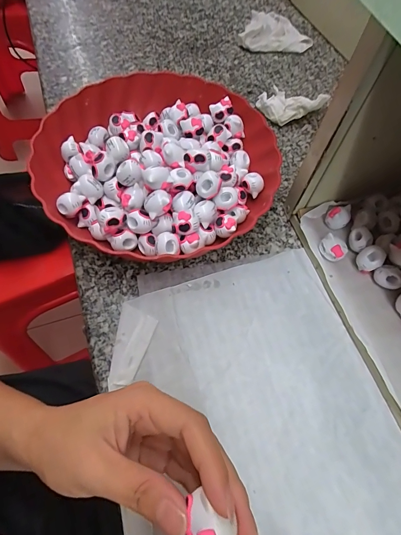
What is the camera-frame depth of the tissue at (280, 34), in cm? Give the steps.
Edge pixels: (238, 38), (312, 41)
Physical span across the line of sight ≈ 11.9 cm
Apparent span = √((312 − 238)² + (41 − 38)²) = 74 px
Focal length ≈ 330 px
Distance from the camera = focal length × physical span ÷ apparent span = 330 × 11.9 ÷ 74 = 53.1 cm
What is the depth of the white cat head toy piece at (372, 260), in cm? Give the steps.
Edge pixels: (357, 268), (385, 252)
Physical span across the line of sight ≈ 3.0 cm
Apparent span = √((385 − 357)² + (268 − 252)²) = 32 px
Distance from the camera = focal length × physical span ÷ apparent span = 330 × 3.0 ÷ 32 = 30.9 cm
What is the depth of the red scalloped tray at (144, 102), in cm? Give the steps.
Edge pixels: (28, 163), (282, 163)
Physical span across the line of sight ≈ 27.3 cm
Apparent span = 282 − 28 = 254 px
Distance from the camera = focal length × physical span ÷ apparent span = 330 × 27.3 ÷ 254 = 35.5 cm
